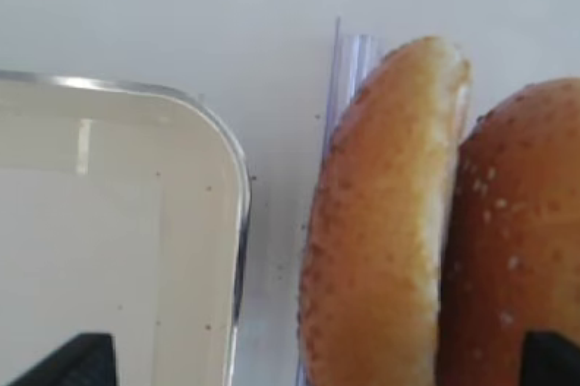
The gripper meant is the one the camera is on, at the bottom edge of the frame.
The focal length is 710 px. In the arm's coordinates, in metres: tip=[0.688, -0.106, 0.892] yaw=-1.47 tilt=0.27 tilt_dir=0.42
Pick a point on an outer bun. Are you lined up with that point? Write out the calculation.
Outer bun: pixel (564, 271)
Spot straight below the gripper: (321, 359)
Error right in the image ≈ 0.043 m
Error up in the image ≈ 0.019 m
Image right, in the arm's axes = (cos(yaw), sin(yaw)) = (cos(-1.47), sin(-1.47)) = (0.101, -0.995)
Image up, in the arm's axes = (-sin(yaw), cos(yaw)) = (0.995, 0.101)
Move = error right × image right + error up × image up = 0.043 × (0.101, -0.995) + 0.019 × (0.995, 0.101) = (0.023, -0.041) m
New position = tip + move = (0.688, -0.106) + (0.023, -0.041) = (0.711, -0.147) m
Length of the move = √(0.023² + (-0.041)²) = 0.047 m
Lined up (within 0.02 m)? 0.047 ≥ 0.02, so no
